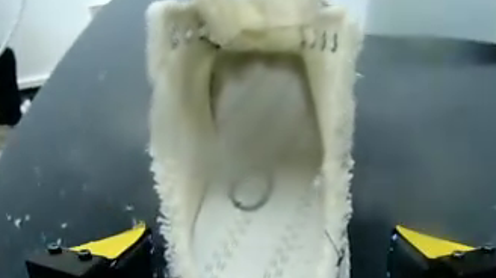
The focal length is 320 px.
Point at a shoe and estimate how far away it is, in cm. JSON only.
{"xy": [259, 186], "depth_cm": 16.6}
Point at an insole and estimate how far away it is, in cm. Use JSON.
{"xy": [268, 216], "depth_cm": 15.1}
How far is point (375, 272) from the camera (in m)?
0.14
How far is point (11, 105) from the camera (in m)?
1.13
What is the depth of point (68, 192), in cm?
16.7
